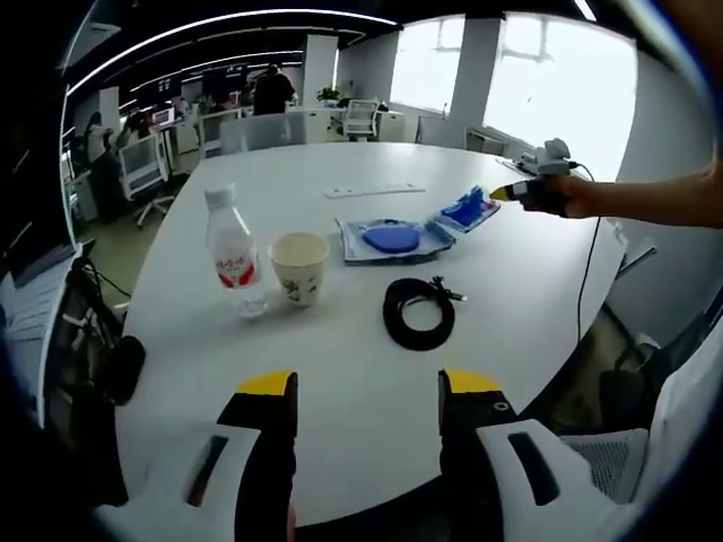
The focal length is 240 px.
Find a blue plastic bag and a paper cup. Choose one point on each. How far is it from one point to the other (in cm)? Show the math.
Blue plastic bag: pixel (412, 234), depth ≈ 44.8 cm
Paper cup: pixel (299, 268), depth ≈ 25.7 cm
Gap in the image plane ≈ 17.4 cm
Depth gap = 44.8 − 25.7 = 19.1 cm
Straight-line distance = √(gap in the image plane² + depth gap²) = √(17.4² + 19.1²) = 25.8 cm
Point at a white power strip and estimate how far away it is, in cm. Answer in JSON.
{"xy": [375, 191], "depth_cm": 61.3}
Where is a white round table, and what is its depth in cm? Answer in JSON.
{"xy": [339, 361], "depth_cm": 25.7}
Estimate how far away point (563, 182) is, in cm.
28.5
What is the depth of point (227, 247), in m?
0.21
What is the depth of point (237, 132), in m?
0.86
